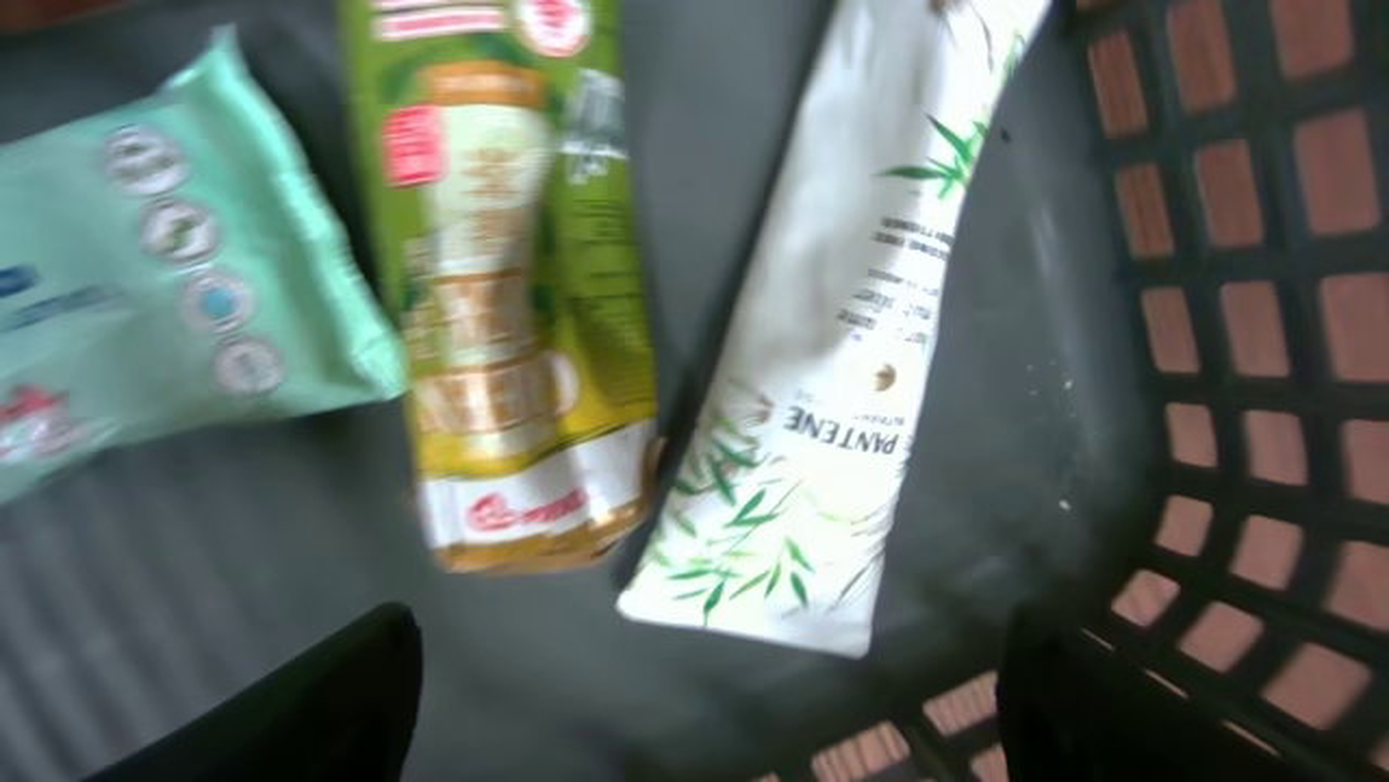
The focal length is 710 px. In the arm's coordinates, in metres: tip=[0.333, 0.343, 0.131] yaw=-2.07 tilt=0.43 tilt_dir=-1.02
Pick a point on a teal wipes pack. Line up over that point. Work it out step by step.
Teal wipes pack: pixel (189, 316)
Spot straight below the gripper: (624, 510)
Offset right in the image ≈ -0.092 m
Offset up in the image ≈ 0.044 m
Image right, in the arm's axes = (cos(yaw), sin(yaw)) = (cos(-2.07), sin(-2.07)) = (-0.479, -0.878)
Image up, in the arm's axes = (-sin(yaw), cos(yaw)) = (0.878, -0.479)
Move = offset right * image right + offset up * image up = -0.092 * (-0.479, -0.878) + 0.044 * (0.878, -0.479) = (0.083, 0.060) m
New position = tip + move = (0.333, 0.343) + (0.083, 0.060) = (0.416, 0.403) m
Distance to move = sqrt(0.083^2 + 0.060^2) = 0.102 m
Lined up before the move (within 0.02 m)? 0.102 >= 0.02, so no
